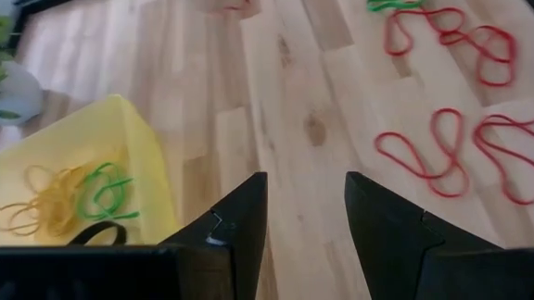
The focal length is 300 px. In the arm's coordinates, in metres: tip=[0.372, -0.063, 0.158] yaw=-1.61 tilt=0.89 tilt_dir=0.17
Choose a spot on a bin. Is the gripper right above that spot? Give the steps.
Bin: pixel (69, 161)
Going straight down, the gripper lands at: (349, 254)
Offset right in the image ≈ -0.319 m
Offset up in the image ≈ 0.115 m
Image right, in the arm's axes = (cos(yaw), sin(yaw)) = (cos(-1.61), sin(-1.61)) = (-0.039, -0.999)
Image up, in the arm's axes = (-sin(yaw), cos(yaw)) = (0.999, -0.039)
Move = offset right * image right + offset up * image up = -0.319 * (-0.039, -0.999) + 0.115 * (0.999, -0.039) = (0.127, 0.314) m
Goal = tip + move = (0.372, -0.063) + (0.127, 0.314) = (0.499, 0.251) m
Length of the move = sqrt(0.127^2 + 0.314^2) = 0.339 m
Lined up (within 0.02 m)? 0.339 >= 0.02, so no
